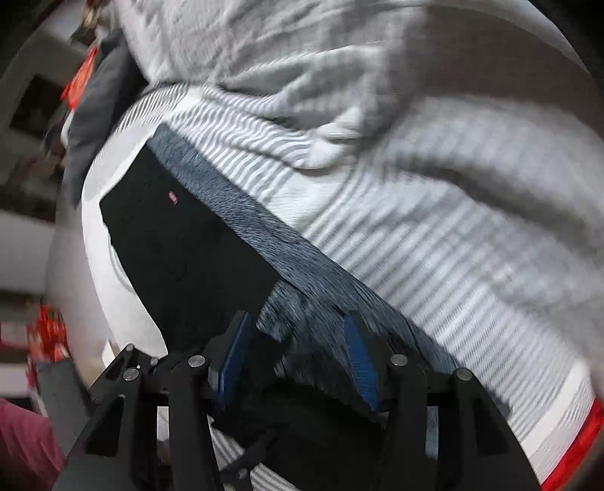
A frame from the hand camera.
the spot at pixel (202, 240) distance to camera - 23.0 cm
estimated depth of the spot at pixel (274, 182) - 25.0 cm
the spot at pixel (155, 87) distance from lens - 37.3 cm
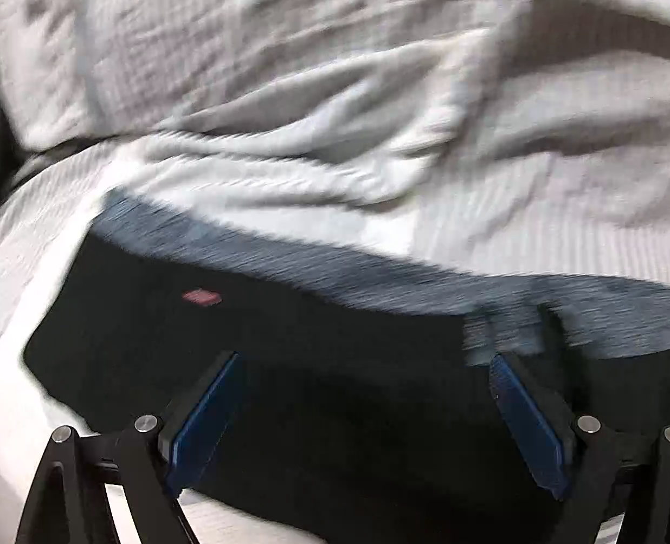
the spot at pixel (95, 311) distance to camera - 26.6 cm
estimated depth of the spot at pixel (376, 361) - 22.4 cm
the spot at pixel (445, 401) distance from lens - 20.7 cm
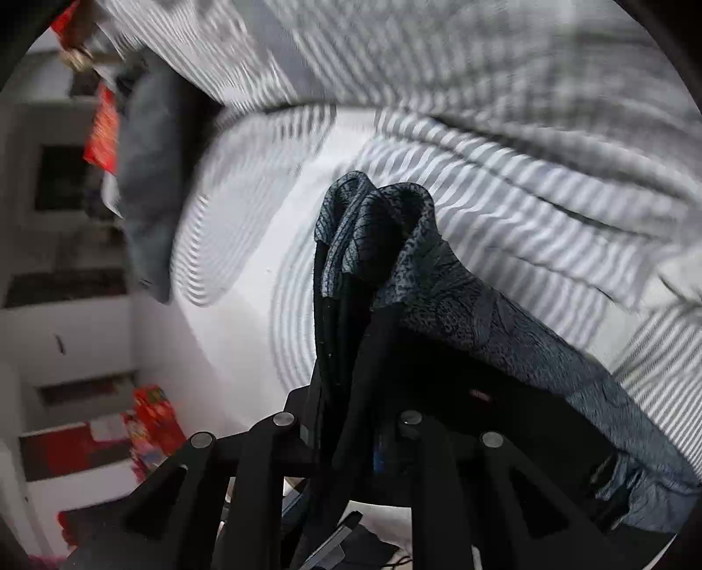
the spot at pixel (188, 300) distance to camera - 45.6 cm
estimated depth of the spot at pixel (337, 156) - 24.5 cm
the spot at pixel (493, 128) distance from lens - 14.4 cm
